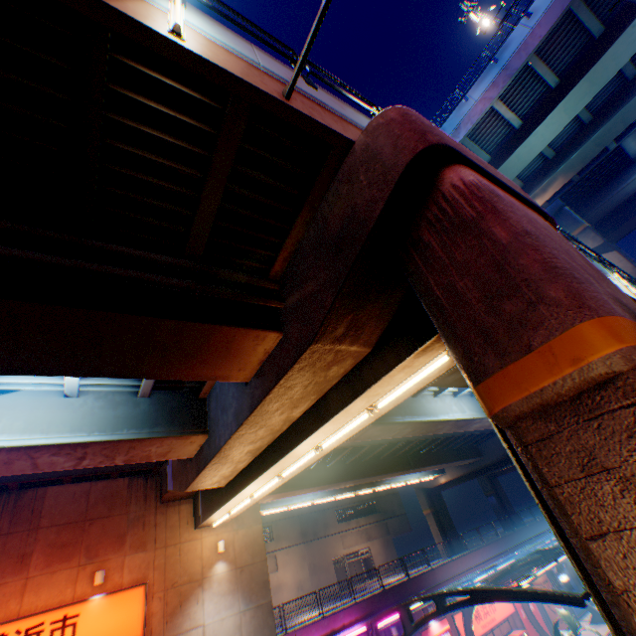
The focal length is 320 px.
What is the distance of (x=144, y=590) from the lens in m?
12.4

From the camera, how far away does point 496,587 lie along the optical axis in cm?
1356

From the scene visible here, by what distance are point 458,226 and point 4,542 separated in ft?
58.3

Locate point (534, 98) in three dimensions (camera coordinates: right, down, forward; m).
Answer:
(14.84, -15.04, 21.83)

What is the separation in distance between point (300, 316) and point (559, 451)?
425cm

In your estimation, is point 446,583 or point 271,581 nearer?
point 446,583

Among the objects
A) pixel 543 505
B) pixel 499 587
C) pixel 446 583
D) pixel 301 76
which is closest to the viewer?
pixel 543 505

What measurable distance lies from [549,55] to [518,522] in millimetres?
53219

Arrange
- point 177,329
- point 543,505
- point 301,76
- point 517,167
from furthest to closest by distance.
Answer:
point 517,167
point 301,76
point 177,329
point 543,505

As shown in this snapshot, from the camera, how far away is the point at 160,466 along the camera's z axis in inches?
615

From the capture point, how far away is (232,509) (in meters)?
13.0

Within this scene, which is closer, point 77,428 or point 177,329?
point 177,329

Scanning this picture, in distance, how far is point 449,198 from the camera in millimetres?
4258

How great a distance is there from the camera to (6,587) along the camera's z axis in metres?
10.9

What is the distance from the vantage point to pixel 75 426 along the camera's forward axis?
835 cm

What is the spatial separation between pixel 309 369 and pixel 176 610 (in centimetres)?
1347

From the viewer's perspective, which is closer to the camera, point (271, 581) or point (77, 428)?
point (77, 428)

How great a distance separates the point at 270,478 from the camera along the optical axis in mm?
10453

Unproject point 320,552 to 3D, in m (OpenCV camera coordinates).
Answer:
(0.31, 29.58, 40.19)

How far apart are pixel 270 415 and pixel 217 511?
7651mm

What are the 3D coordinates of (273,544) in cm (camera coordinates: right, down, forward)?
(-530, 2710, 3812)

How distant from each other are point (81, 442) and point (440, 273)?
9.56 meters

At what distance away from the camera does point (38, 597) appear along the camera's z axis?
11.1 m
